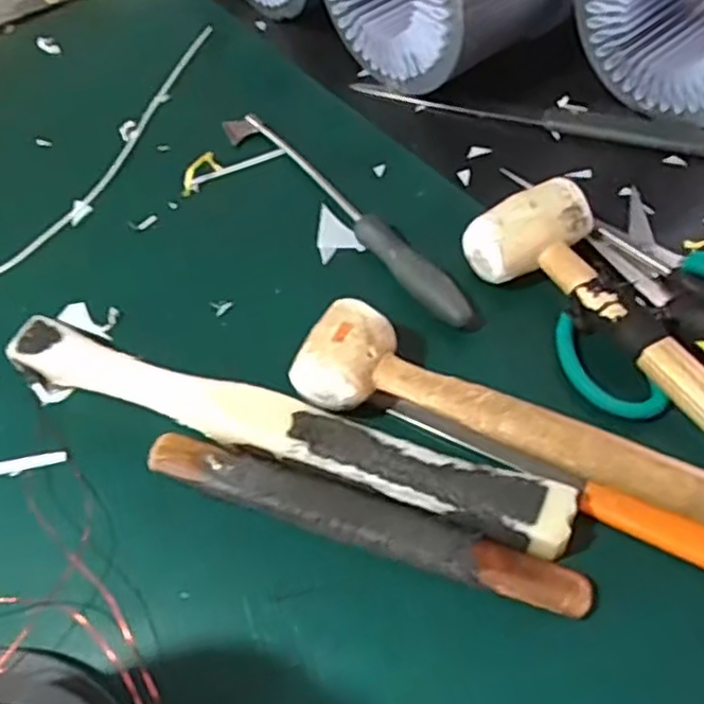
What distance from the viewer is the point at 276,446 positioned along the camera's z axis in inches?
14.57

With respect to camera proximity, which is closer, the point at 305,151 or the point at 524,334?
the point at 524,334

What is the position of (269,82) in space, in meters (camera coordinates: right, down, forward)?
(-0.066, -0.217, 0.576)

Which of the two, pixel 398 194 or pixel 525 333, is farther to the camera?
pixel 398 194

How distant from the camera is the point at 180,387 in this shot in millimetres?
404

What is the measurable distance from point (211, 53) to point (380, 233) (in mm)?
265

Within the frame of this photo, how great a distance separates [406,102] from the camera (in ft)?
1.878

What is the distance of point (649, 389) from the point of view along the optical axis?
0.387 m

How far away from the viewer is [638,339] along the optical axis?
1.265 ft

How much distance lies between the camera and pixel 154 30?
0.630m

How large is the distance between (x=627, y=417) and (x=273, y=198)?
279mm

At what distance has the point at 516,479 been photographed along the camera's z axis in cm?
33.9

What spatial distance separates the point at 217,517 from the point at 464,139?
0.333 m

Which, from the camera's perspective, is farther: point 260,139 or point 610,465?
point 260,139

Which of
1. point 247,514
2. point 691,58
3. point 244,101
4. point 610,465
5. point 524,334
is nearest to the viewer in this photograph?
point 610,465

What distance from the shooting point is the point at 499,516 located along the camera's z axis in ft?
1.085

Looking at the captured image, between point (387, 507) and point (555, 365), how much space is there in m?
0.133

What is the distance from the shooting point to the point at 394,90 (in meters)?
0.584

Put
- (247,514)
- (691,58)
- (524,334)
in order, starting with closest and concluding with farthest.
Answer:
(247,514) < (524,334) < (691,58)

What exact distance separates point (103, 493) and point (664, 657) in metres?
0.291

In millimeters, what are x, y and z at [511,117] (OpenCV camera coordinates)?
(123, -181, 551)

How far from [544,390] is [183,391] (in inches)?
8.04

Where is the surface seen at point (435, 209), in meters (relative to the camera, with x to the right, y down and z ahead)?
(0.058, -0.099, 0.495)
